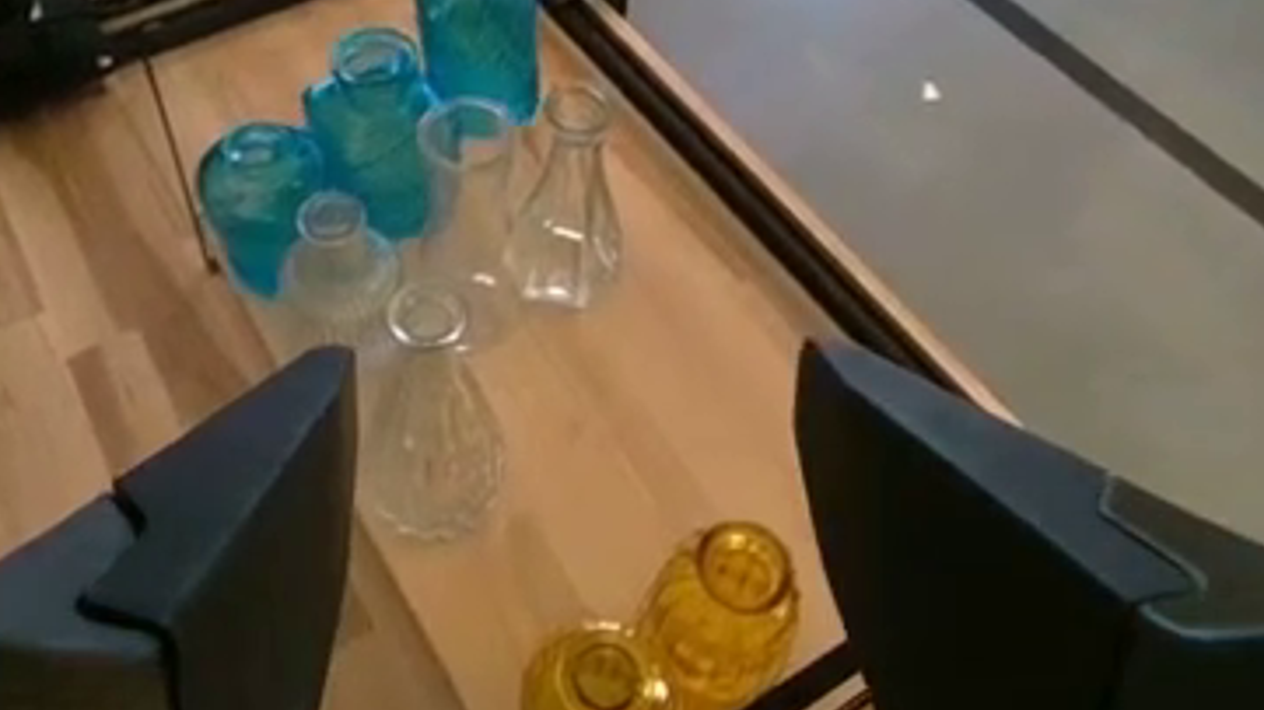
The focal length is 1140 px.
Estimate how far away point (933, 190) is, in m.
1.856
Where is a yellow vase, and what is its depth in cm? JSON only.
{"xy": [596, 690], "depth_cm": 41.0}
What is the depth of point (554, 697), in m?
0.412
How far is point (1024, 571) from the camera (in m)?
0.069
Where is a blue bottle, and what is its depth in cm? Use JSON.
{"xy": [477, 15], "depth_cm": 57.0}
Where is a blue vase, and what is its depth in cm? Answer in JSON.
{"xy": [260, 176], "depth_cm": 57.4}
